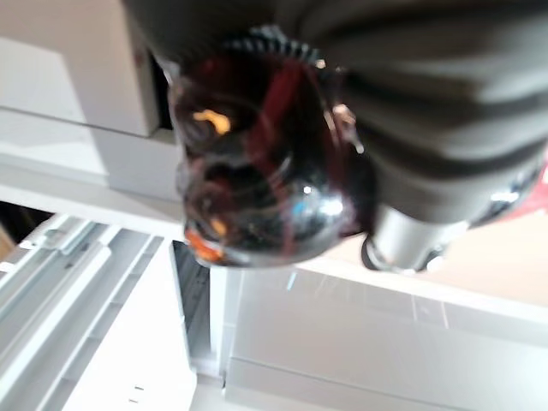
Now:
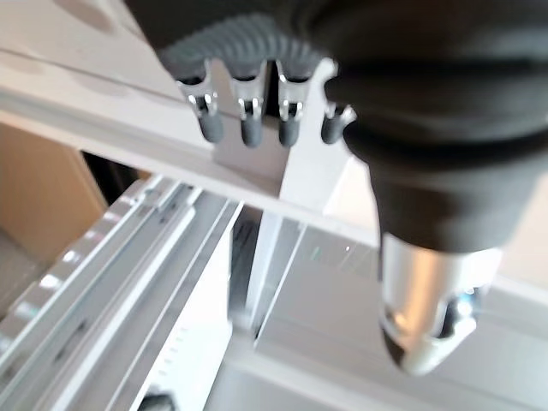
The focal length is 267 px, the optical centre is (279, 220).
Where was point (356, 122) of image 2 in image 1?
on the gripper
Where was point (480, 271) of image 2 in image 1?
moved
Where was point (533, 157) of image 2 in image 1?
on the gripper
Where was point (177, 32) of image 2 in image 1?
on the gripper
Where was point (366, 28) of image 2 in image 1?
on the gripper
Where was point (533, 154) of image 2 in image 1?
on the gripper
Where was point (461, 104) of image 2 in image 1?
on the gripper
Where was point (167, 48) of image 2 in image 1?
on the gripper
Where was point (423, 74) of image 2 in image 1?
on the gripper
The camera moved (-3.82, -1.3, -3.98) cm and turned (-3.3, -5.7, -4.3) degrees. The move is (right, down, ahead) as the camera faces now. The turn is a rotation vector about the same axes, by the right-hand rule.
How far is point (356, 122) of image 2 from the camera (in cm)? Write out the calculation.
Same point in image 1: it moves with the camera, so can't triangulate
Estimated depth ≈ 6.1 cm
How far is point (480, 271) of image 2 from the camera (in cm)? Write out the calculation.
Same point in image 1: it moved, so can't triangulate
Estimated depth ≈ 6.2 cm
